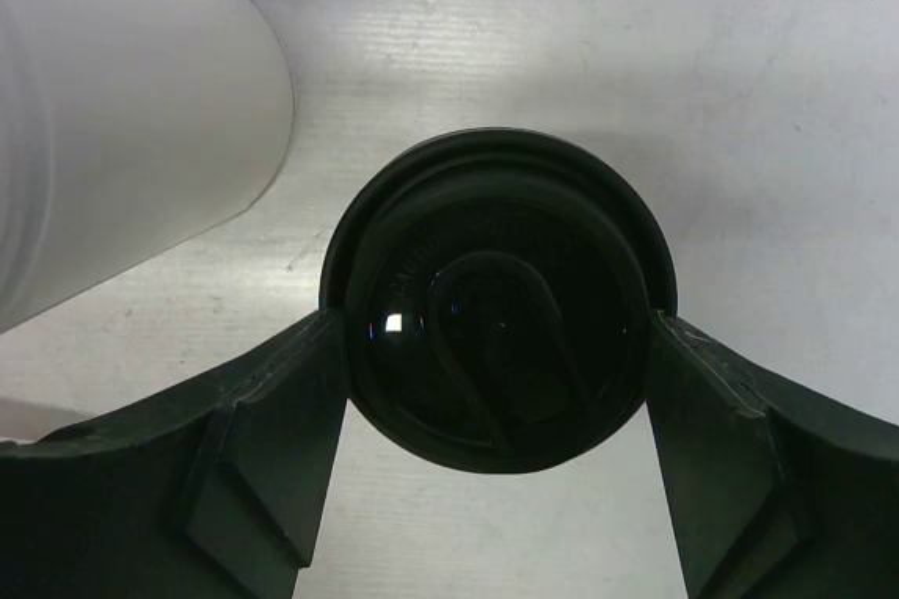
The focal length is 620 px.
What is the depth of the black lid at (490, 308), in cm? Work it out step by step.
Actual size ≈ 8.3 cm
Edges: (434, 461), (553, 139)
Size in pixels = sqrt((553 - 434)^2 + (461 - 139)^2) = 343 px
Depth = focal length * actual size / size in pixels = 620 * 8.3 / 343 = 15.0 cm
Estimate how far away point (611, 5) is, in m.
0.226
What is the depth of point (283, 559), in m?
0.101
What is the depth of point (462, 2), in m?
0.226
